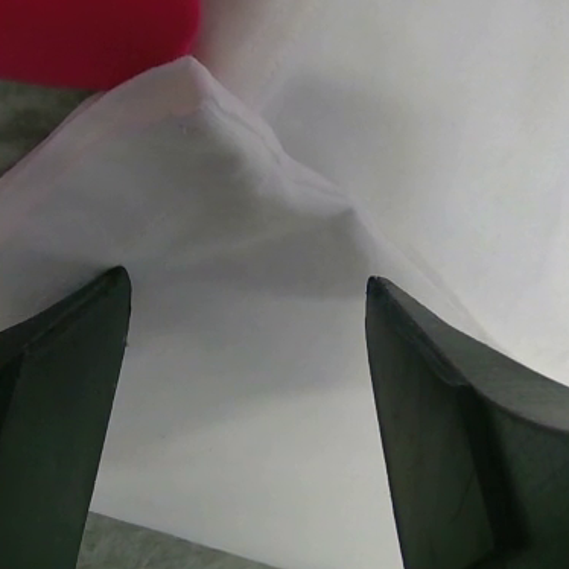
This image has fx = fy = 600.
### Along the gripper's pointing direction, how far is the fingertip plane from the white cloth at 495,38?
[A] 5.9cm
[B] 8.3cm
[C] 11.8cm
[A]

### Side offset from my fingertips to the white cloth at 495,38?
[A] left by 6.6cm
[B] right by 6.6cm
[B]

